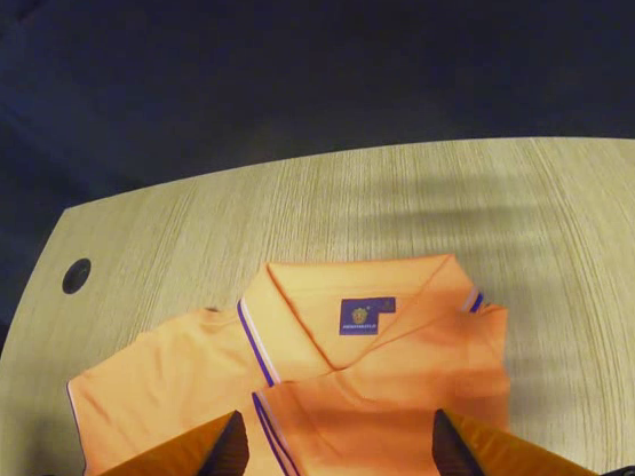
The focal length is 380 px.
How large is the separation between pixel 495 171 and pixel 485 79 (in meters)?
0.099

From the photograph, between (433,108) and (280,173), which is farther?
(280,173)

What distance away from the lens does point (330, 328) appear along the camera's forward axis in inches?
10.08

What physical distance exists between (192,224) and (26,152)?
274mm

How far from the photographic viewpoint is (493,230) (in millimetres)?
273

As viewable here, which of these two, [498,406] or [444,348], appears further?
[444,348]

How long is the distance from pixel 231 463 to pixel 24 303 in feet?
1.564

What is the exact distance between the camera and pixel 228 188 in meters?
0.399

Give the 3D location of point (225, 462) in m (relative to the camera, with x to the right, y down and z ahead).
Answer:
(-0.034, 0.090, 0.106)

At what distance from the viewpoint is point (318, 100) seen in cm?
30.9

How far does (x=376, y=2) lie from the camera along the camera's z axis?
0.205 m

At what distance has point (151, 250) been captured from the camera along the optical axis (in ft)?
1.205

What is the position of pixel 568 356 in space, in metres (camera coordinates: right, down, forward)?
(0.165, 0.085, 0.189)

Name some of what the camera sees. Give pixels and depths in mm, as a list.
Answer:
- sleeve (362, 465): 181 mm
- shirt (168, 396): 244 mm

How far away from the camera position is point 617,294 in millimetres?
201

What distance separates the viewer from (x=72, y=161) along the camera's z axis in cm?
39.3

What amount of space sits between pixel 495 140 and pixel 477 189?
8.1 cm

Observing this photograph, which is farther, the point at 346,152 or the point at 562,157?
the point at 346,152
